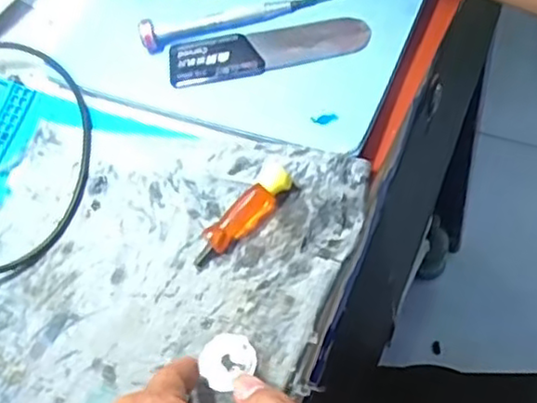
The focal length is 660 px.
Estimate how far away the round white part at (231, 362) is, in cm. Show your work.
Edges: (197, 362), (257, 362)
Physical size parallel to the image plane ≈ 3.0 cm
Size in pixels = 257 - 197 = 60 px
Distance = focal length * physical size / size in pixels = 660 * 3.0 / 60 = 33.0 cm
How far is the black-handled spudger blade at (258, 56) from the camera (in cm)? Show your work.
Edges: (168, 68), (371, 32)
Physical size parallel to the image plane ≈ 12.1 cm
Size in pixels = sqrt((371 - 168)^2 + (68 - 32)^2) = 206 px
Distance = focal length * physical size / size in pixels = 660 * 12.1 / 206 = 38.8 cm
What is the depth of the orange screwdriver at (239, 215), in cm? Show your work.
Edges: (286, 170), (196, 267)
Physical size parallel to the image plane ≈ 6.9 cm
Size in pixels = sqrt((286 - 196)^2 + (267 - 170)^2) = 132 px
Distance = focal length * physical size / size in pixels = 660 * 6.9 / 132 = 34.5 cm
